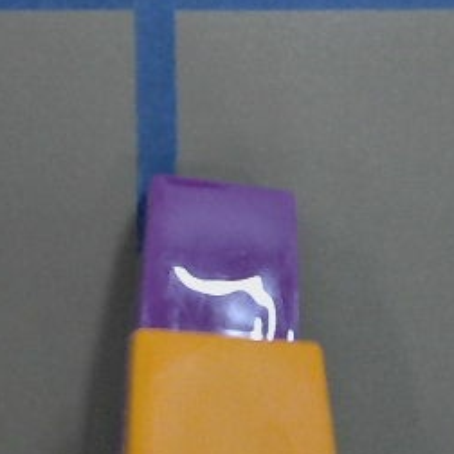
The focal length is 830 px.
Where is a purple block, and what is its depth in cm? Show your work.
Location: (218, 238)
Endpoints: (145, 252), (296, 264)
Span in pixels = √((296 − 145)² + (264 − 252)²) = 151 px
Real span ≈ 3.0 cm
Distance = focal length × real span / span in pixels = 830 × 3.0 / 151 = 16.5 cm
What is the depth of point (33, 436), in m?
0.18
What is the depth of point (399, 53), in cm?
20.4
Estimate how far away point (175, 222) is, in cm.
16.8
